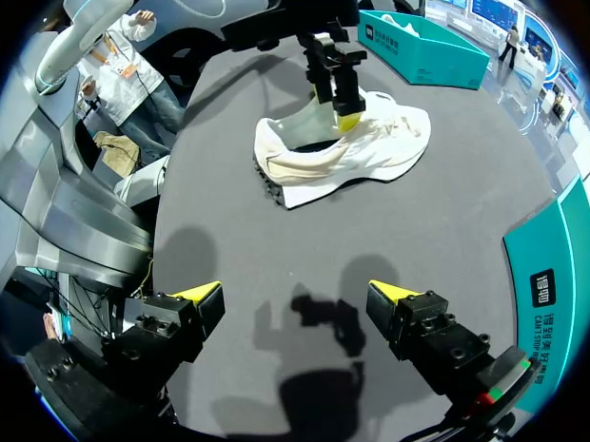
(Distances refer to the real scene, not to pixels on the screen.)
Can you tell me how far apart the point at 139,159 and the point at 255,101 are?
145.8 cm

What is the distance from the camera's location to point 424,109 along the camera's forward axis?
0.319 meters

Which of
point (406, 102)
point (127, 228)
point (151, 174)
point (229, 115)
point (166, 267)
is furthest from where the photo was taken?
point (151, 174)

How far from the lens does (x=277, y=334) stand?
0.228 metres

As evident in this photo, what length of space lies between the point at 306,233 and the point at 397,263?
129 millimetres

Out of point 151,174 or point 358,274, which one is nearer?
point 358,274

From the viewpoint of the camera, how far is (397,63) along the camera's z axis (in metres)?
0.361

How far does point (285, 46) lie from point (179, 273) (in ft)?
2.653

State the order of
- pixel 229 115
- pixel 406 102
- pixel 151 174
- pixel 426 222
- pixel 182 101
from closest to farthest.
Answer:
pixel 426 222
pixel 406 102
pixel 229 115
pixel 151 174
pixel 182 101

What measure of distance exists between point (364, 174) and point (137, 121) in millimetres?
1159

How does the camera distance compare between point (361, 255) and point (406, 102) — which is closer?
point (361, 255)

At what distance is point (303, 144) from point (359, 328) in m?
0.267

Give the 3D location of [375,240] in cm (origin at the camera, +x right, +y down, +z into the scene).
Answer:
(10.6, 2.6, 25.1)

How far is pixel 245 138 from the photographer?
1.197 feet

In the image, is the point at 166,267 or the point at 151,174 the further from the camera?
the point at 151,174

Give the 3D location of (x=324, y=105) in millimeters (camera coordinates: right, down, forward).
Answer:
(39, -152, 235)

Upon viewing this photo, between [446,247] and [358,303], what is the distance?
0.149 m

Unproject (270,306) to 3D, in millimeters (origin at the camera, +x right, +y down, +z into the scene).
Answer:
(-31, 111, 244)

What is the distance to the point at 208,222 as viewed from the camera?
0.308 metres

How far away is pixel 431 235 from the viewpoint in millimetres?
235

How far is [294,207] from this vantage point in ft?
0.951

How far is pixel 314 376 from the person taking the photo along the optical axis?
0.649 ft

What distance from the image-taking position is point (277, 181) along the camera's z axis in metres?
0.267
